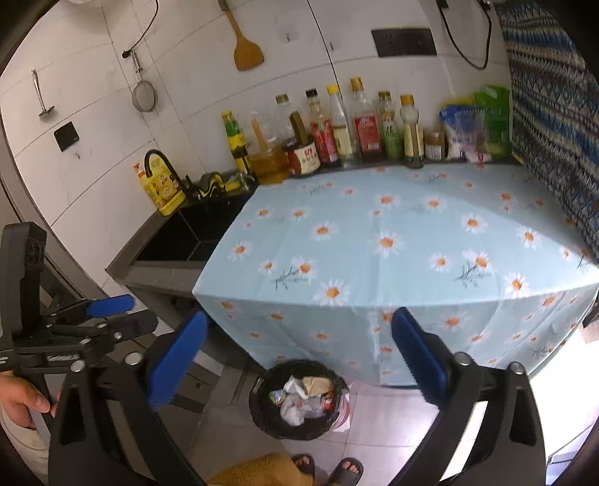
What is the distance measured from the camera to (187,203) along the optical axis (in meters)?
0.861

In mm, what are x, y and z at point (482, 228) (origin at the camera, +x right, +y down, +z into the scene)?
(345, -36, 323)

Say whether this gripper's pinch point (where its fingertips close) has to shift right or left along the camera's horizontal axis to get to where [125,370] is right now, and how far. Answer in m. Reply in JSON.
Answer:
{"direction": "left", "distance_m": 0.065}

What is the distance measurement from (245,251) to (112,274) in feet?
1.921

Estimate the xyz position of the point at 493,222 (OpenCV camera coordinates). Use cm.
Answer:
(38.1, -5.0, 32.3)

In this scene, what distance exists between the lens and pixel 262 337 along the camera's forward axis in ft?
1.728

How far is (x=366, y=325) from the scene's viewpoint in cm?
34.8

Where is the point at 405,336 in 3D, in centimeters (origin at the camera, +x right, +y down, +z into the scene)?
(5.1, 4.2, 9.5)

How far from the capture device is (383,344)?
0.387 m

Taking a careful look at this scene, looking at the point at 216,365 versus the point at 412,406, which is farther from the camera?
the point at 216,365

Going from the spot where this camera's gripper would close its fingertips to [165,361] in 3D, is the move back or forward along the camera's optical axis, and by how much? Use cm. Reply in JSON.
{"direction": "back", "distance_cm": 5.6}

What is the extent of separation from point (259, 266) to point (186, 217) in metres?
0.617

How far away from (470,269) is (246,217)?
52.5 cm

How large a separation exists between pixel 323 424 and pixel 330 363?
6.68 inches

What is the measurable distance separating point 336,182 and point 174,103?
700 mm

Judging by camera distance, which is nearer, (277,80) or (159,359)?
(159,359)

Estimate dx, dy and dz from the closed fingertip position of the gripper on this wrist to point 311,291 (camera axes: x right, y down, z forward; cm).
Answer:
(2.2, 3.3, 23.2)

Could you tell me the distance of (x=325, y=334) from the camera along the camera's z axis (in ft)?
1.358

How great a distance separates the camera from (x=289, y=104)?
553 mm

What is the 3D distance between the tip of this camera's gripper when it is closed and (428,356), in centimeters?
7.6

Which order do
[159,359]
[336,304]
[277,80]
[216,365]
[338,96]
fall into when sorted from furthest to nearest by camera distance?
[216,365]
[277,80]
[338,96]
[336,304]
[159,359]

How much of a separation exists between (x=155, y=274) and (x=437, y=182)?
77.9 cm

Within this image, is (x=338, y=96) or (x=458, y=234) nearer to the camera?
(x=458, y=234)

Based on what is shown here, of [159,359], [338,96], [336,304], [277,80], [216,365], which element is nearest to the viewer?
[159,359]

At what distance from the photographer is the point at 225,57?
51.8 centimetres

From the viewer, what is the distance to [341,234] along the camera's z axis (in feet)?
1.433

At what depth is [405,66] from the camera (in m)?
0.429
